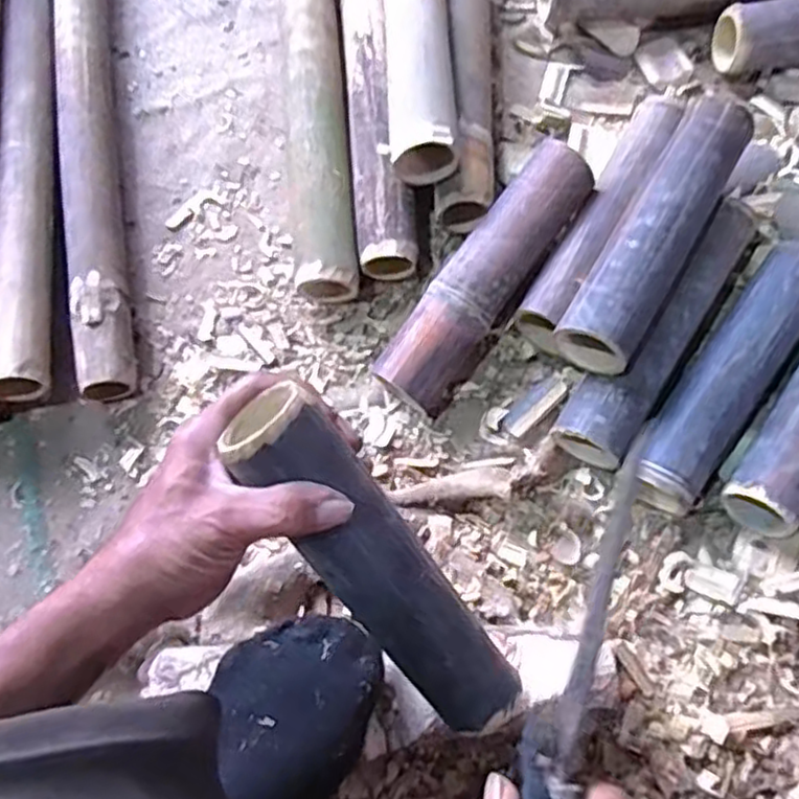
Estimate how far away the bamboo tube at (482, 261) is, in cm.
64.4
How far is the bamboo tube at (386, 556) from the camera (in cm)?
43.9
